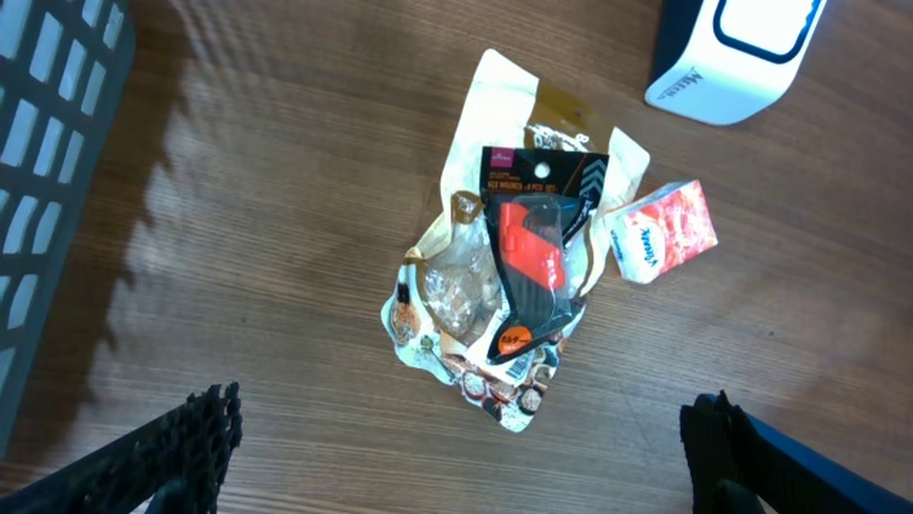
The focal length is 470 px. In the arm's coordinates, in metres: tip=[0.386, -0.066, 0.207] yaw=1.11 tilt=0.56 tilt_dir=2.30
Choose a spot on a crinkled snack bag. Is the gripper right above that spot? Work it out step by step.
Crinkled snack bag: pixel (458, 304)
Spot straight below the gripper: (379, 328)
Error right in the image ≈ 0.046 m
Error up in the image ≈ 0.017 m
Image right, in the arm's axes = (cos(yaw), sin(yaw)) = (cos(1.11), sin(1.11)) = (0.445, 0.896)
Image up, in the arm's axes = (-sin(yaw), cos(yaw)) = (-0.896, 0.445)
Move = error right · image right + error up · image up = 0.046 · (0.445, 0.896) + 0.017 · (-0.896, 0.445) = (0.005, 0.049) m
New position = tip + move = (0.386, -0.066) + (0.005, 0.049) = (0.391, -0.017) m
Length of the move = √(0.005² + 0.049²) = 0.049 m
Lined up (within 0.02 m)? 0.049 ≥ 0.02, so no
